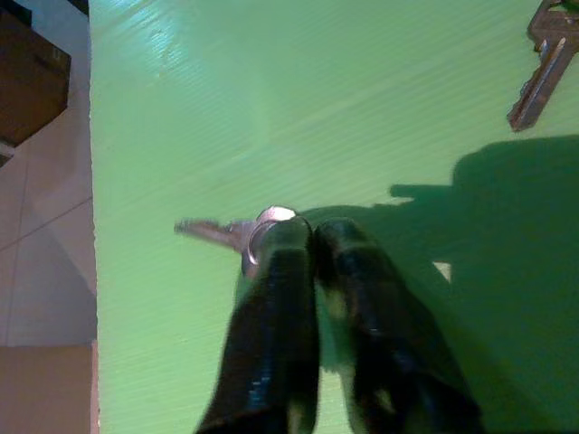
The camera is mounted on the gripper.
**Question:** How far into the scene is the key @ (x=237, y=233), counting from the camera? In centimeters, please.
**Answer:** Its depth is about 14.0 centimeters.

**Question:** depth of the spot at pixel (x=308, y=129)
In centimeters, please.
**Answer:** Approximately 14.5 centimeters.

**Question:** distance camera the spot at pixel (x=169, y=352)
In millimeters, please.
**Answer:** The camera is 146 millimeters from the spot at pixel (x=169, y=352).

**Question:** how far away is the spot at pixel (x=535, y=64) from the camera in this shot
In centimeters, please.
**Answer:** Around 11.5 centimeters.

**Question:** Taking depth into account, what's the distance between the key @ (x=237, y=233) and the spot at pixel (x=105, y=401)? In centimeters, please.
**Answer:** My estimate is 9.8 centimeters.

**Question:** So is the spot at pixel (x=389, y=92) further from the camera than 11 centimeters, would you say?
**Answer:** Yes

